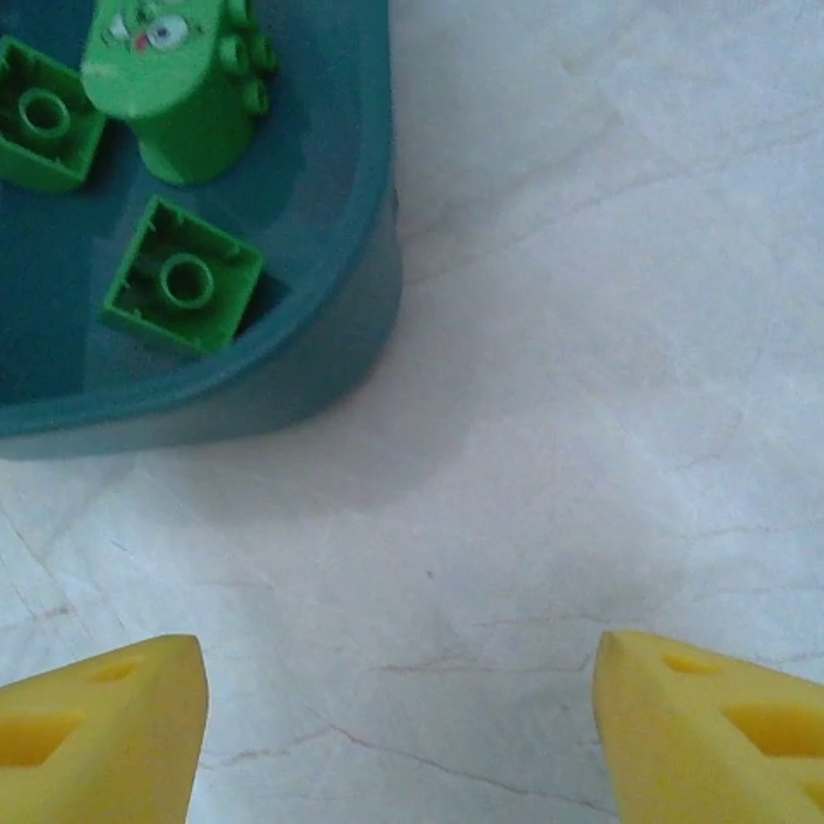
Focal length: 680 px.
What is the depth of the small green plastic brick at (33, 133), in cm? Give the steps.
Real size ≈ 3.9 cm
Edges: (13, 183), (61, 65)
Size in pixels = √((61 - 13)² + (183 - 65)²) = 127 px
Depth = focal length · real size / size in pixels = 680 · 3.9 / 127 = 20.9 cm
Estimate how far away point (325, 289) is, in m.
0.112
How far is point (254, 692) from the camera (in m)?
0.164
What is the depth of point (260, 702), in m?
0.163
